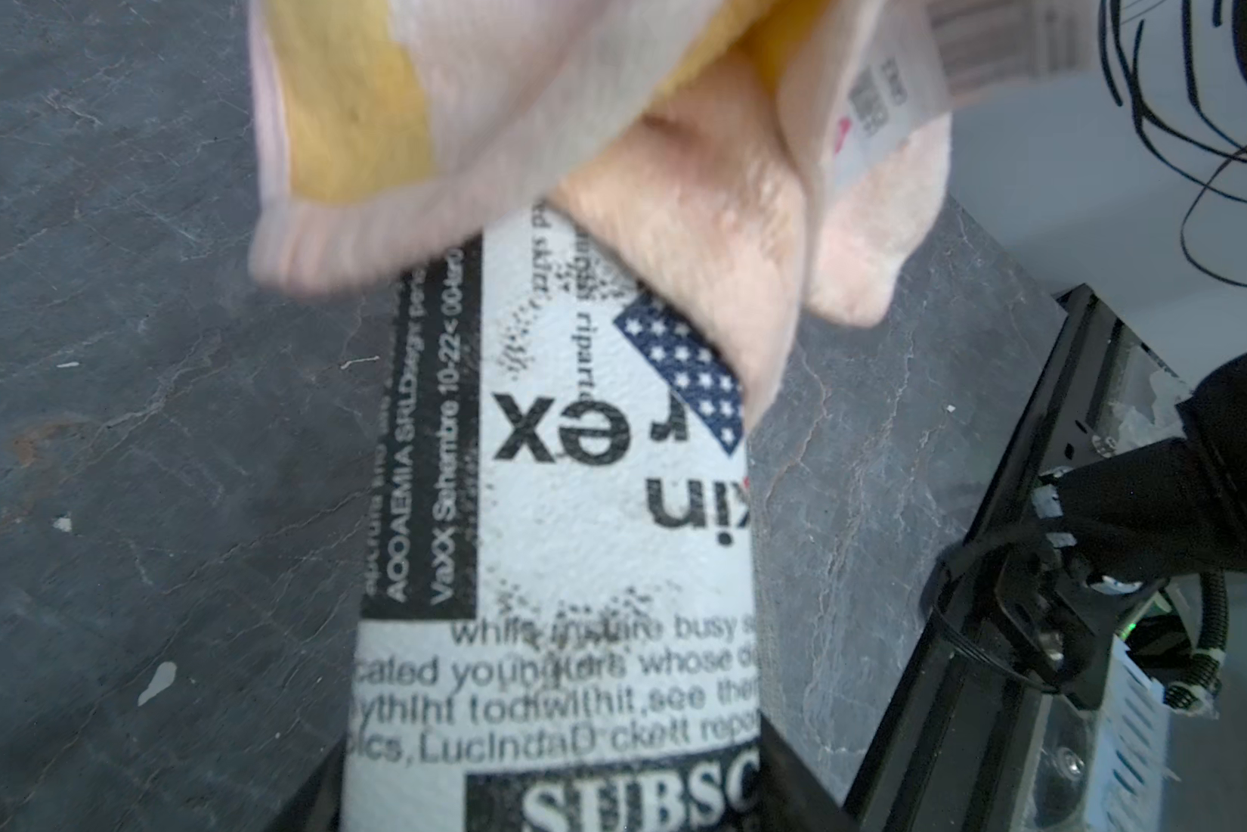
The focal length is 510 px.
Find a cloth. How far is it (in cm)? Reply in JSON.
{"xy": [642, 94], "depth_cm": 6.9}
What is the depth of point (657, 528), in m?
0.07
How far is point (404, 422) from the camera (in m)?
0.07
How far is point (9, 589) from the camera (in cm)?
14.4
